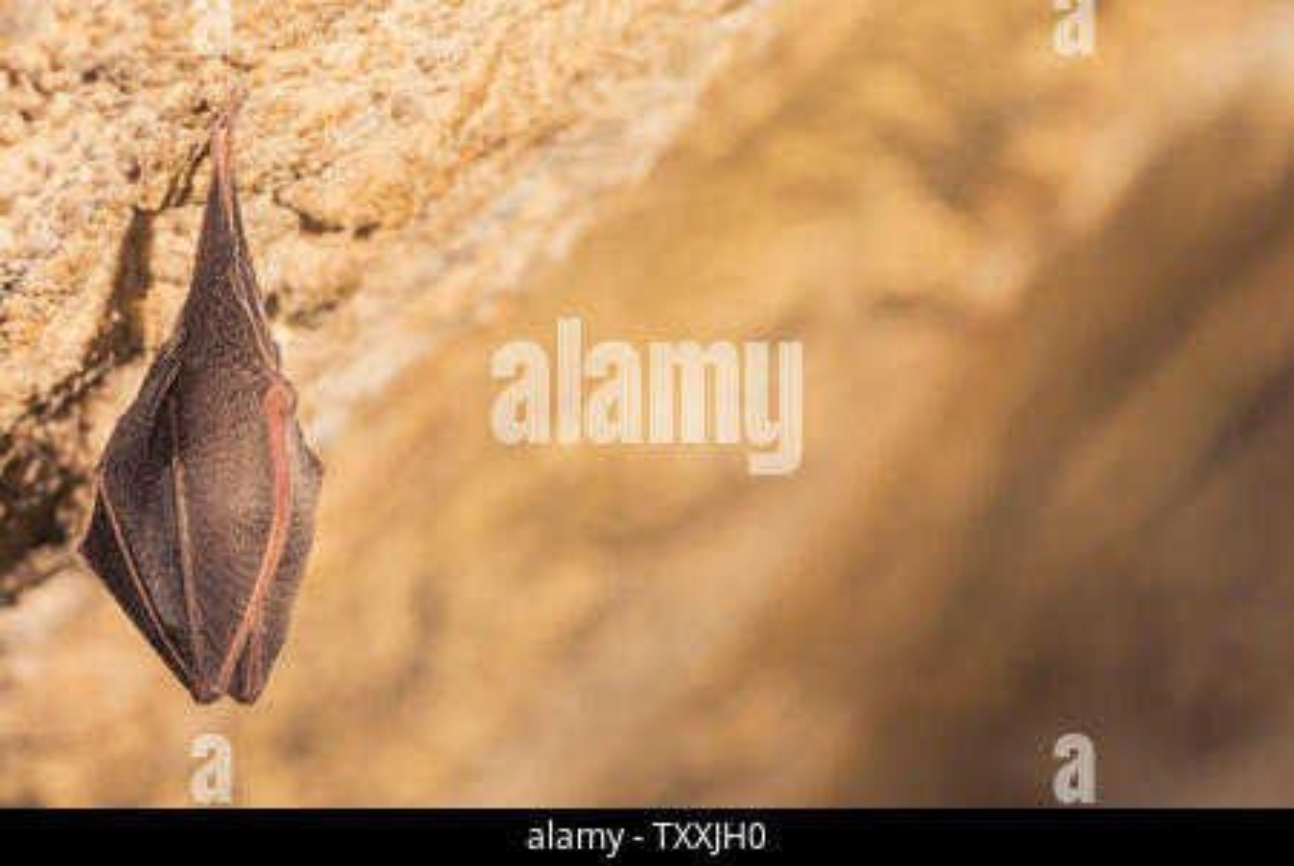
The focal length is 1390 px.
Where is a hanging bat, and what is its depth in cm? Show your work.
Location: (211, 479)
Endpoints: (199, 697), (222, 116)
Size in pixels = √((222 - 199)² + (697 - 116)²) = 581 px
Real size ≈ 6.9 cm
Depth = focal length · real size / size in pixels = 1390 · 6.9 / 581 = 16.5 cm
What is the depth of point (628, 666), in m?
0.24
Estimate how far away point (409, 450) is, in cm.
22.6
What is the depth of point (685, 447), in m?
0.23
